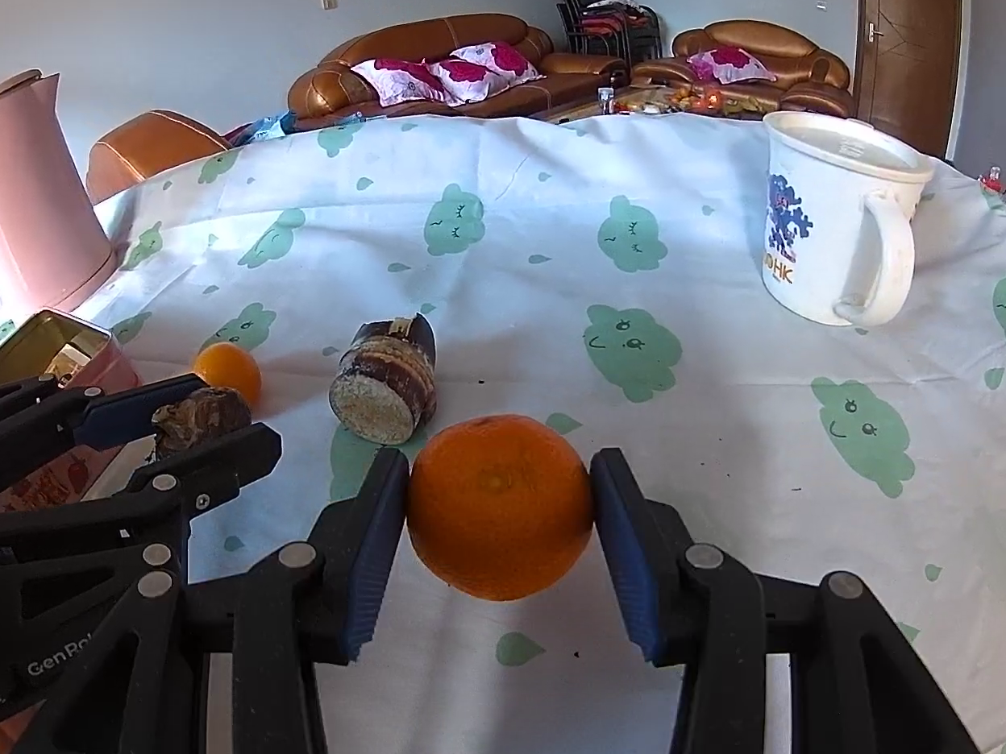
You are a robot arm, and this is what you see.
Question: To get the white mug sharp after focusing on the small orange @ (500, 503), would the focus have to move farther out?
A. yes
B. no
Answer: A. yes

Question: If this shot were displayed mirrored, like a selfie preview, is the white mug on the right or left of the small orange @ (500, 503)?
A. left
B. right
Answer: A. left

Question: In a horizontally flipped copy of this photo, which side would the small orange @ (500, 503) be on compared with the white mug, left or right?
A. left
B. right
Answer: B. right

Question: If a point cloud filter discards everything beyond a cutoff distance, which of the small orange @ (500, 503) or the white mug could survive while the other is cut?
A. the white mug
B. the small orange
Answer: B. the small orange

